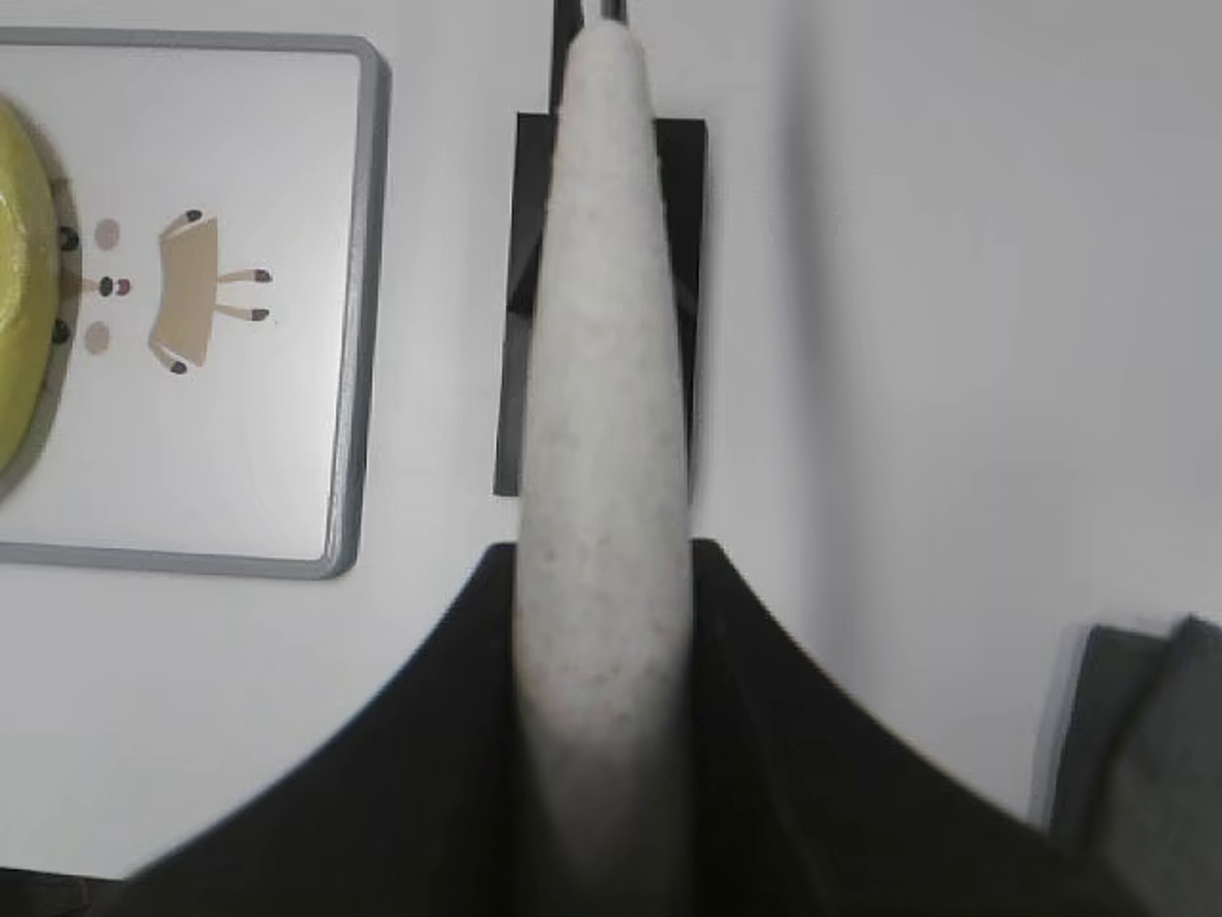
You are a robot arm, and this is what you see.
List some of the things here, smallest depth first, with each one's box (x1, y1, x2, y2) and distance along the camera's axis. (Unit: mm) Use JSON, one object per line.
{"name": "yellow bowl", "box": [0, 99, 59, 470], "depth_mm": 360}
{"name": "white cutting board", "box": [0, 44, 361, 567], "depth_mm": 378}

